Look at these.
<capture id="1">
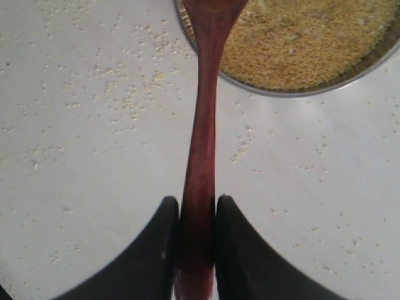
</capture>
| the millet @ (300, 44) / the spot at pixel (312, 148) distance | 8 centimetres |
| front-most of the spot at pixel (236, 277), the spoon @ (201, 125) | The spot at pixel (236, 277) |
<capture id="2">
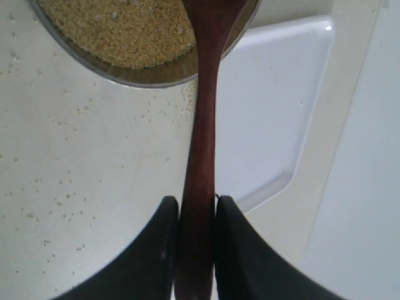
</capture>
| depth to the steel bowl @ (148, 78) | 18 centimetres |
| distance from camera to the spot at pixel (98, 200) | 27 centimetres |
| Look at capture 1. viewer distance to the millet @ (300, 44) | 19 centimetres |
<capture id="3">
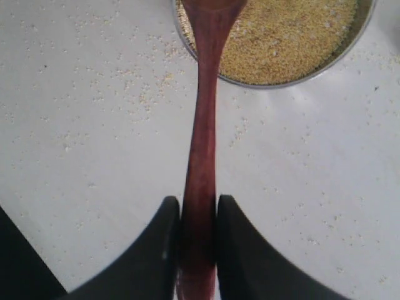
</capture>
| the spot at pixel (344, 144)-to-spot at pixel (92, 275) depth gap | 4 centimetres |
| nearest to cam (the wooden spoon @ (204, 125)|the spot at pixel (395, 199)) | The wooden spoon @ (204, 125) |
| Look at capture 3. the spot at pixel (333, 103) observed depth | 27 centimetres |
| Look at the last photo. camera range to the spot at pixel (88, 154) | 31 centimetres |
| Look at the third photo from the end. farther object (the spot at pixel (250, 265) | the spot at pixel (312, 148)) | The spot at pixel (312, 148) |
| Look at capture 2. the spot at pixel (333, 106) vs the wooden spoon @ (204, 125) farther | The spot at pixel (333, 106) |
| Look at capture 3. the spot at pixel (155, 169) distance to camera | 30 centimetres |
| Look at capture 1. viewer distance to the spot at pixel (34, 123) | 26 centimetres |
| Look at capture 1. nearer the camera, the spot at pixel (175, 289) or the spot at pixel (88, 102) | The spot at pixel (175, 289) |
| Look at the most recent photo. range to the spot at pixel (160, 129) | 30 centimetres |
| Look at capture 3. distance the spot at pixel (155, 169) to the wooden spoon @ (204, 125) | 20 centimetres |
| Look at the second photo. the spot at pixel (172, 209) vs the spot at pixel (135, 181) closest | The spot at pixel (172, 209) |
